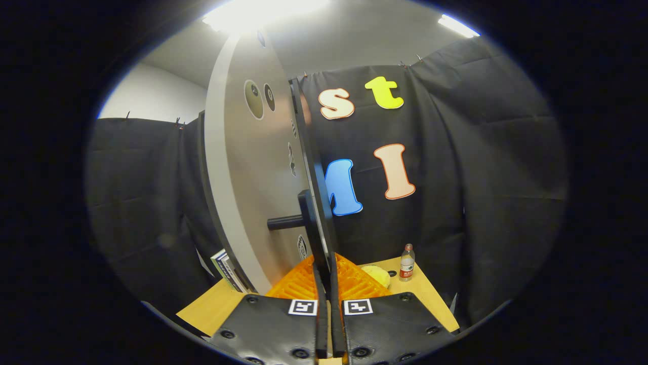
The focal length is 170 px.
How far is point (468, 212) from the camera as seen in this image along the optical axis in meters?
0.623

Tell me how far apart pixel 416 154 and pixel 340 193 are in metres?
0.455

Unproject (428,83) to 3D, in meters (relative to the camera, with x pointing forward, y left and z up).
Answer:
(0.624, -0.576, 0.695)

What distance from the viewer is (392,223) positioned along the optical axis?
0.796m

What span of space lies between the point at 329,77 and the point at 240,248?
1.029 metres

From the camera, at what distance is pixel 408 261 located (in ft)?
1.793

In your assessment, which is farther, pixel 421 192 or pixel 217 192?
pixel 421 192

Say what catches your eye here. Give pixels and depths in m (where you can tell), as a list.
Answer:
- black edge strip (310,152)
- shoe cabinet door (253,167)
- small clear bottle (406,261)
- wooden tabletop (422,289): 0.460 m
- black bar handle (286,222)

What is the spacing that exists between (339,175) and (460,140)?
67.1 centimetres

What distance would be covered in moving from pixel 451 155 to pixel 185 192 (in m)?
1.628

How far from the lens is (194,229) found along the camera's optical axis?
2.717 feet

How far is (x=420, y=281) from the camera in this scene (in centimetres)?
51.3

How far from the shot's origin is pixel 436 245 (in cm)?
76.0

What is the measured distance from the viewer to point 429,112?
0.690 m

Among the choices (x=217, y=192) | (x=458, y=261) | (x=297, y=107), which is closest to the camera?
(x=217, y=192)

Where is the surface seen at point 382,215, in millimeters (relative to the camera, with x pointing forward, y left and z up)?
(798, -274, -153)

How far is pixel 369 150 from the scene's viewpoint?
777 mm

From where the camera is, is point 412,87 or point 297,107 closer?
point 297,107
